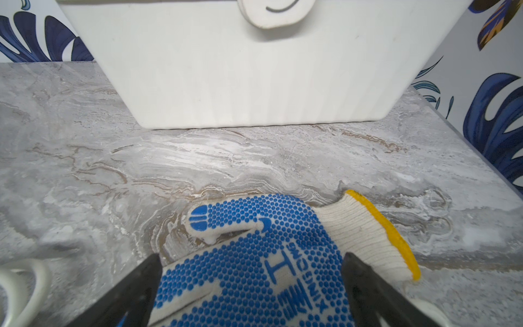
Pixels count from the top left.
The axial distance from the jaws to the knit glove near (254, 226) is 52 millimeters.
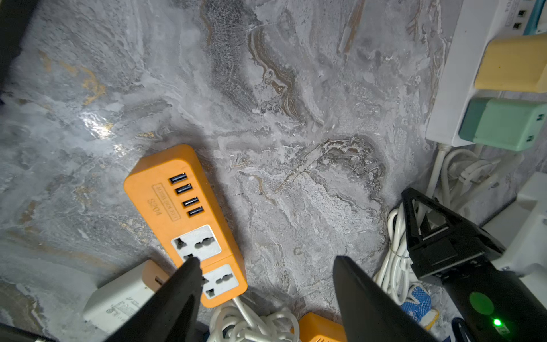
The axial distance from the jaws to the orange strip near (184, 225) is 59 millimeters.
